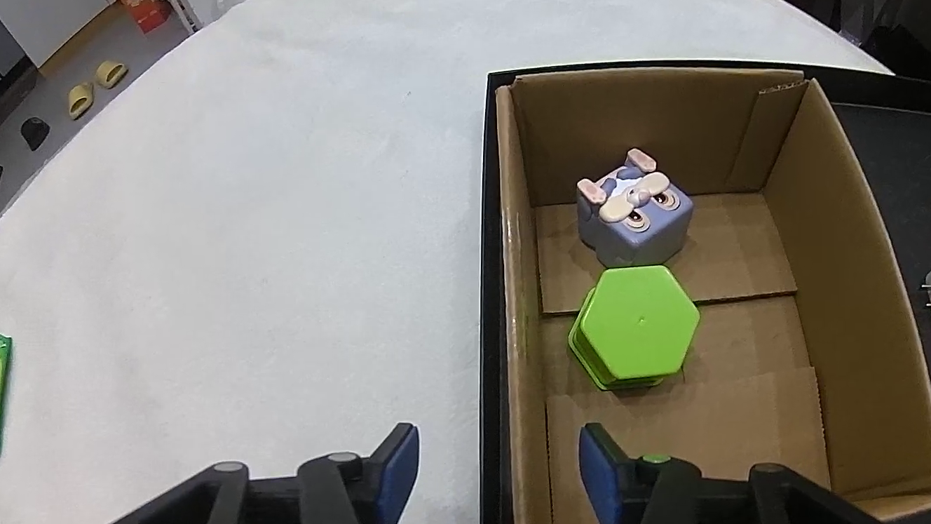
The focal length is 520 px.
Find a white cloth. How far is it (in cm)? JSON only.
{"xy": [192, 284], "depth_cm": 30.8}
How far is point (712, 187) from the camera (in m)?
0.262
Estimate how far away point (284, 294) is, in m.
0.292
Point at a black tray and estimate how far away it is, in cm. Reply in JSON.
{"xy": [920, 139], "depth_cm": 27.4}
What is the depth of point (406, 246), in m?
0.293
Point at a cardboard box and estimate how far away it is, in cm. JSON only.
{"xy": [804, 370], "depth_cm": 21.9}
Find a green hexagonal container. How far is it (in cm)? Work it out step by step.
Position in the image: (636, 322)
Opposite edges: (598, 280), (667, 375)
Apparent span = sqrt((667 - 598)^2 + (375 - 280)^2) = 117 px
Physical span: about 4.6 cm
Distance from the camera = focal length * physical span / apparent span = 520 * 4.6 / 117 = 20.4 cm
